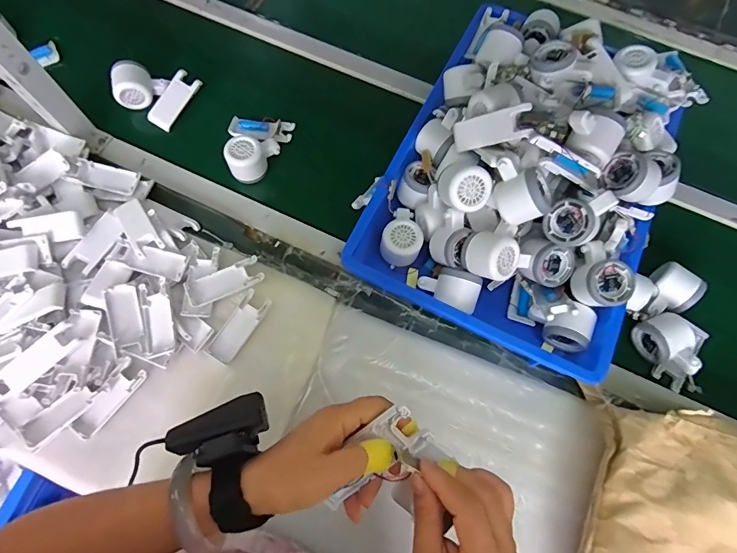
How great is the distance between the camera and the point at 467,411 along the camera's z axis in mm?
553

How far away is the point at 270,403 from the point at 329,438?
273 mm

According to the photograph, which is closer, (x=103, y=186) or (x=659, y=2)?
(x=103, y=186)

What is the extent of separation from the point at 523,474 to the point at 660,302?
31.4 centimetres

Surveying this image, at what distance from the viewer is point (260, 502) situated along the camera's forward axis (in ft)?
0.940

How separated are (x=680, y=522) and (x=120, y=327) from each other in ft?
2.281

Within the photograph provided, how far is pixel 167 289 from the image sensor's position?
1.860 feet

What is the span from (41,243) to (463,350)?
59.3 cm

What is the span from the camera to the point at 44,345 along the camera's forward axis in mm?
524

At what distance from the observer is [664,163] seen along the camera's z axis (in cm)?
55.7

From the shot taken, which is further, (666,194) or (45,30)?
(45,30)

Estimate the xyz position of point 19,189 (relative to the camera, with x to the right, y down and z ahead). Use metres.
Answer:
(-0.487, -0.122, 0.580)

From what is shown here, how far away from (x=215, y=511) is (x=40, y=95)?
24.20 inches

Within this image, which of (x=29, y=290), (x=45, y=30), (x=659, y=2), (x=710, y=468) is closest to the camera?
(x=710, y=468)

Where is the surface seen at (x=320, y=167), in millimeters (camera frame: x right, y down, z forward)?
(-94, -214, 816)

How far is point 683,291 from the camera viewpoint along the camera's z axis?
58.1 centimetres

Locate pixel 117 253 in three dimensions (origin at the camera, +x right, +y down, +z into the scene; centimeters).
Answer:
(-35.1, -3.2, 58.0)

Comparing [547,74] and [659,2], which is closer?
[547,74]

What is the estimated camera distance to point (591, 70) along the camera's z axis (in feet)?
1.834

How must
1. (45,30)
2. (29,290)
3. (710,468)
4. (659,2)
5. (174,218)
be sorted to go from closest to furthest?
1. (710,468)
2. (29,290)
3. (174,218)
4. (45,30)
5. (659,2)

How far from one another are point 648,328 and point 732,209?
301 millimetres

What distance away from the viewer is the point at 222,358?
0.553 metres

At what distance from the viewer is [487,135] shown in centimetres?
52.2
